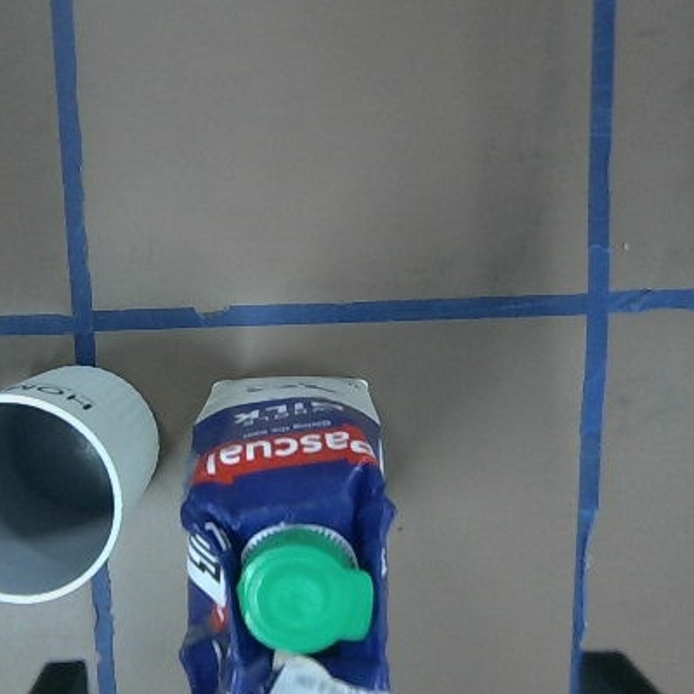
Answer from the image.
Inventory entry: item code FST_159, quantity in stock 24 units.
Input: Is the cup at pixel (14, 495) left or right of the gripper, and by how much in centimetres?
Output: 13.5 left
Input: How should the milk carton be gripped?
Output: Gently by its sides, without crushing it.
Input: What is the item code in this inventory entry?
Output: FST_159
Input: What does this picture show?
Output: It shows a milk carton and a cup on a surface marked with blue tape, seen from above.
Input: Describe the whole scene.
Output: A blue Pascual milk carton with a green cap and a white cup with a dark grey inside are on a plain brownish-grey surface. Strips of blue tape cross the surface in a grid. Dark gripper tips show at the bottom corners.
